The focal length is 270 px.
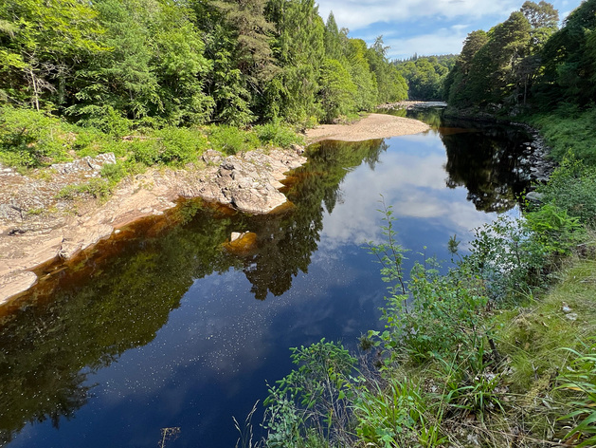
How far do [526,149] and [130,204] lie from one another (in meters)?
25.0

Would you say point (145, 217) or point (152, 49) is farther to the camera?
point (152, 49)

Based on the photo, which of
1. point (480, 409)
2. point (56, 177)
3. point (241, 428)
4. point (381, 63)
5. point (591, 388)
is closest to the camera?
point (591, 388)

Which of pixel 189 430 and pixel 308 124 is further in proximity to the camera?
pixel 308 124

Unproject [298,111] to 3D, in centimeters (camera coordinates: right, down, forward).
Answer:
(21, -1002, 2284)

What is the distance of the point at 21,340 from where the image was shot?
21.7 ft

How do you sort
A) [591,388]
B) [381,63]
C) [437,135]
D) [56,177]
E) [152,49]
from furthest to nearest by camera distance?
[381,63], [437,135], [152,49], [56,177], [591,388]

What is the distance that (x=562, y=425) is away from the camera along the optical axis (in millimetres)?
1884

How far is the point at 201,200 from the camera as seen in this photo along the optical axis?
13513 millimetres

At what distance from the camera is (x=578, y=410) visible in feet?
5.43

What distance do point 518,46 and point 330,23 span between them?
22.8 m

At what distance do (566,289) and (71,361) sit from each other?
8599mm

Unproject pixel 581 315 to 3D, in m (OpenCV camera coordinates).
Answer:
(2.81, 0.88, 2.54)

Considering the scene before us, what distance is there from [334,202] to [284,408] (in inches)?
414

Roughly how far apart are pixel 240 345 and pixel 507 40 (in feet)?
134

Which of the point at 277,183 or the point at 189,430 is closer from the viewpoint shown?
the point at 189,430

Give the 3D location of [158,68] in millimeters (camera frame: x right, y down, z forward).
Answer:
(-7993, -9157, 15633)

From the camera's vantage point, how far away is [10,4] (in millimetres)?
11227

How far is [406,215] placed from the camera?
35.1ft

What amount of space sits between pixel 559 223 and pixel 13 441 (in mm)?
10083

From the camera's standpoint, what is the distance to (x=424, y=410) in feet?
8.62

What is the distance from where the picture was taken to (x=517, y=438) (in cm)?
202

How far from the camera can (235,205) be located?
1269 cm
